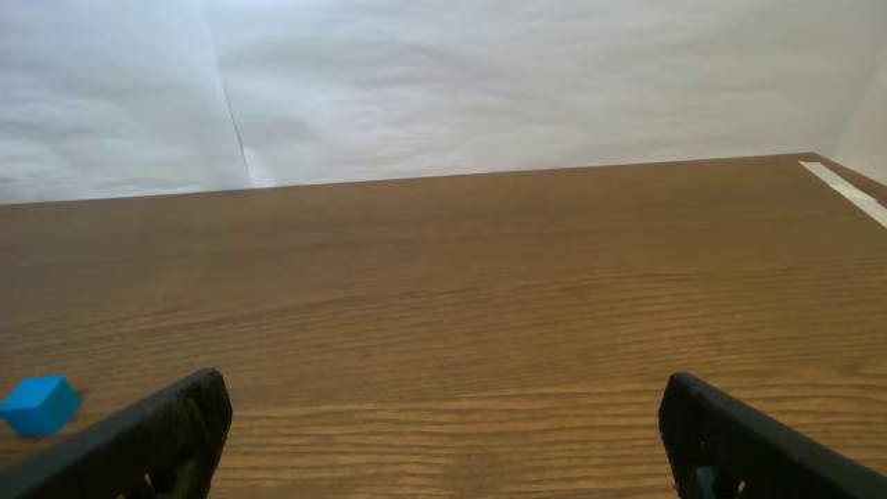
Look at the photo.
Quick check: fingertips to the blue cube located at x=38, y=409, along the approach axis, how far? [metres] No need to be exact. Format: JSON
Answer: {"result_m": 0.13}
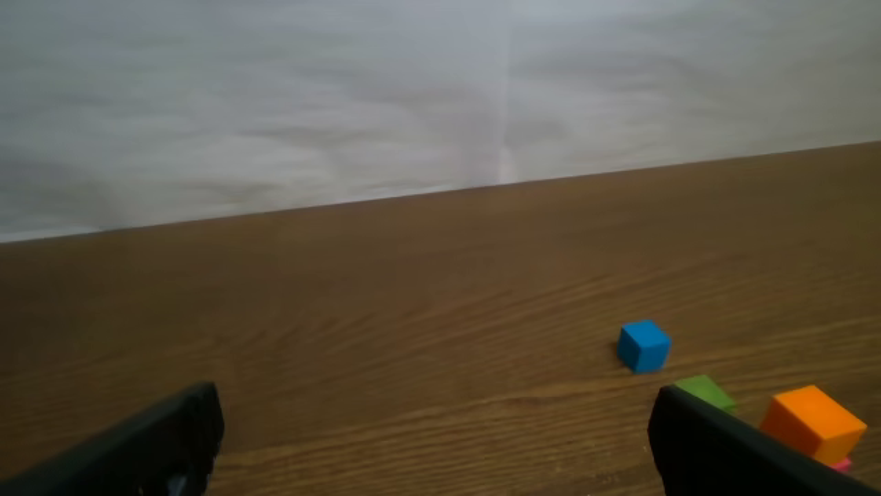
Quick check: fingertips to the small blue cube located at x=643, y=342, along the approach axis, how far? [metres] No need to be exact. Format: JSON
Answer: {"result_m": 0.21}
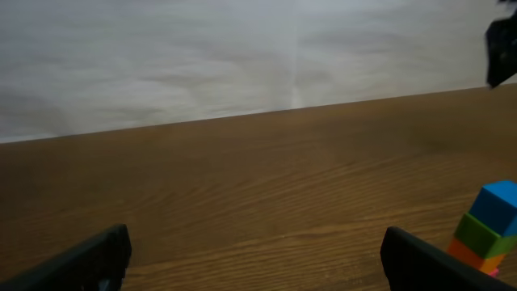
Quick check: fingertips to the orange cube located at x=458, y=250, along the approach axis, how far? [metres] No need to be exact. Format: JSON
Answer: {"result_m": 0.11}
